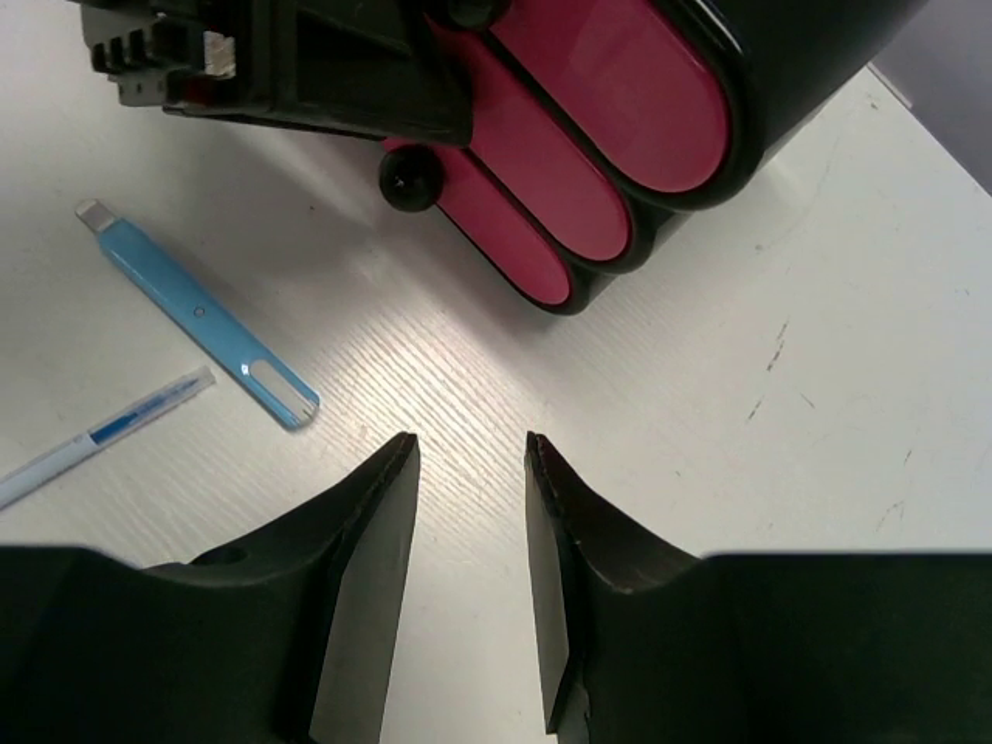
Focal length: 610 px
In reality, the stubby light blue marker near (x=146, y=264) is 18 mm wide.
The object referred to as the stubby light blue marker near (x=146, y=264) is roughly 143 mm long.
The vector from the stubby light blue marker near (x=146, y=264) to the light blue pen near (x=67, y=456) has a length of 89 mm.
